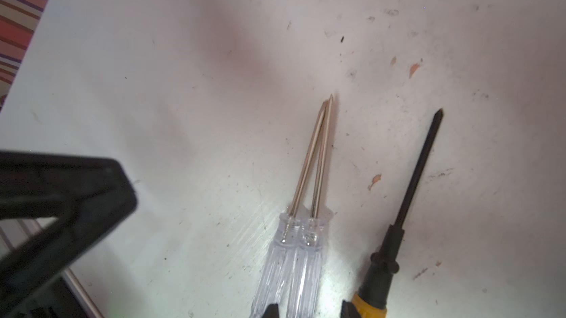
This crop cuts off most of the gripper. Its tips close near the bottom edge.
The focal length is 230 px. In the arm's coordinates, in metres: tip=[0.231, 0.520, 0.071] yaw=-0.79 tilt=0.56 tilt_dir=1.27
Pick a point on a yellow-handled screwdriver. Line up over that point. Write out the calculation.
Yellow-handled screwdriver: at (369, 299)
Where the gripper would land: (327, 272)
Offset right in the image ≈ 0.027 m
Offset up in the image ≈ -0.007 m
Image right, in the arm's axes = (cos(yaw), sin(yaw)) = (cos(-0.79), sin(-0.79)) = (0.704, -0.710)
Image up, in the arm's axes = (-sin(yaw), cos(yaw)) = (0.710, 0.704)
Move = offset right * image right + offset up * image up = 0.027 * (0.704, -0.710) + (-0.007) * (0.710, 0.704) = (0.014, -0.024) m
Goal = tip + move = (0.231, 0.520) + (0.014, -0.024) = (0.245, 0.496) m
Length of the move = sqrt(0.014^2 + (-0.024)^2) = 0.028 m
Lined up to begin with (within 0.02 m)? 0.028 >= 0.02, so no
